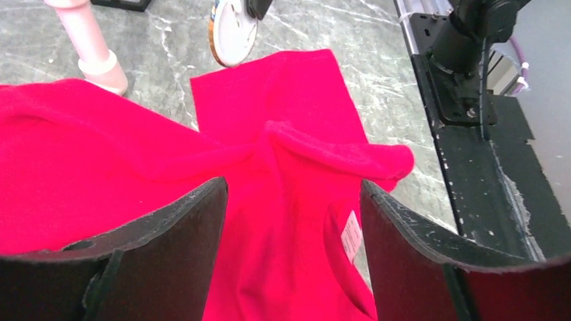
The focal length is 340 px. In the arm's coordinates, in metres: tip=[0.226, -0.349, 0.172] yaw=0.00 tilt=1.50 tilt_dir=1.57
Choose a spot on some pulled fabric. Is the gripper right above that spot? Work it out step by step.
Pulled fabric: pixel (88, 161)
Going straight down, the gripper lands at: (283, 268)
Offset right in the picture ≈ -0.181 m
Offset up in the picture ≈ 0.088 m
Picture right, in the arm's axes = (cos(yaw), sin(yaw)) = (cos(0.00), sin(0.00)) = (1.000, 0.000)
Picture up, in the arm's axes = (-sin(yaw), cos(yaw)) = (0.000, 1.000)
Move = offset right * picture right + offset up * picture up = -0.181 * (1.000, 0.000) + 0.088 * (0.000, 1.000) = (-0.181, 0.088) m
Goal = tip + move = (0.226, -0.349) + (-0.181, 0.088) = (0.045, -0.261) m
Distance to move = sqrt((-0.181)^2 + 0.088^2) = 0.201 m
Lined up (within 0.02 m)? 0.201 >= 0.02, so no
